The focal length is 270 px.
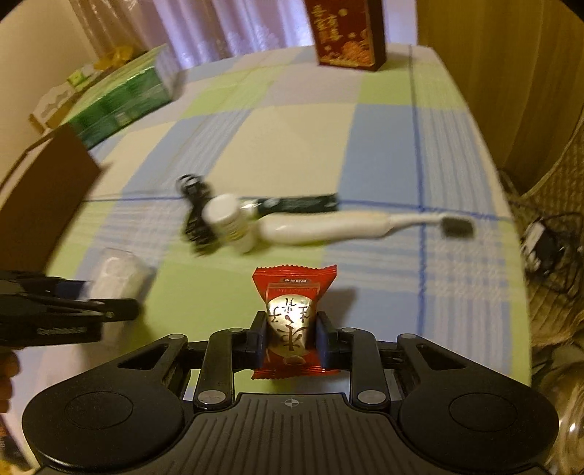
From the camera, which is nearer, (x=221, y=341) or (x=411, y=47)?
(x=221, y=341)

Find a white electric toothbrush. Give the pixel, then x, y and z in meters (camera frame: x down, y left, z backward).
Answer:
(329, 224), at (-0.022, -0.030, -0.200)

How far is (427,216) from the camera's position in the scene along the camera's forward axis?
0.19m

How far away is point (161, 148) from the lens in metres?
0.35

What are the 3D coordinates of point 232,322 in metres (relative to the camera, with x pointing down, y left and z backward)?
(0.049, 0.040, -0.190)

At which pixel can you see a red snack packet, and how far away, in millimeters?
[293,317], 118 millimeters

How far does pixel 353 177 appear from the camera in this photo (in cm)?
23.5

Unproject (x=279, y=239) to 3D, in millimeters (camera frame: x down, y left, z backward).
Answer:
(-12, 7, -210)

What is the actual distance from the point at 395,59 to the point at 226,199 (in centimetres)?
40.3

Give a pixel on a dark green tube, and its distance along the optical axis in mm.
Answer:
[299, 205], 220 mm

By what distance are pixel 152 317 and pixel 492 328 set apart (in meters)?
0.26

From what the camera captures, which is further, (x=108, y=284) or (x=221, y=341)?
(x=108, y=284)

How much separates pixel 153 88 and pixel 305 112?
334 millimetres

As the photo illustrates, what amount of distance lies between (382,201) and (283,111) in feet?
0.64

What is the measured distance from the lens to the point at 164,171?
12.47 inches

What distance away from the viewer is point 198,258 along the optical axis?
0.22 m

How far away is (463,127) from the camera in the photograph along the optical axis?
23.8cm

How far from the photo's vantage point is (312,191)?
0.24m

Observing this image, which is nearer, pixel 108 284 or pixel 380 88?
pixel 108 284

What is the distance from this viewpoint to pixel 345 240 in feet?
0.67
